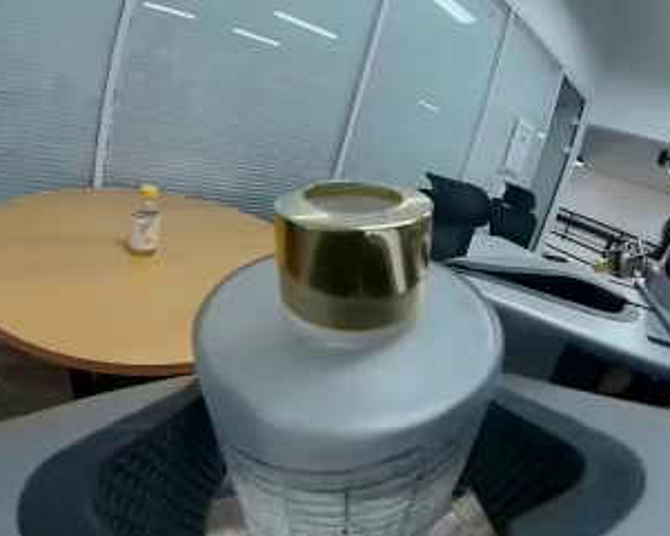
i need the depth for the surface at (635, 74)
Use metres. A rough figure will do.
2.33 metres.
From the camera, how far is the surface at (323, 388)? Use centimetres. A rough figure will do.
6 centimetres.
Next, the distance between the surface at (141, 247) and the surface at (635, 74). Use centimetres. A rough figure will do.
427 centimetres.
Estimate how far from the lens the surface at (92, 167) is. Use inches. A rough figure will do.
42 inches.
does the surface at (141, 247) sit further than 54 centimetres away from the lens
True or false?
True.
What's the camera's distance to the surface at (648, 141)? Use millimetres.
2472 millimetres.
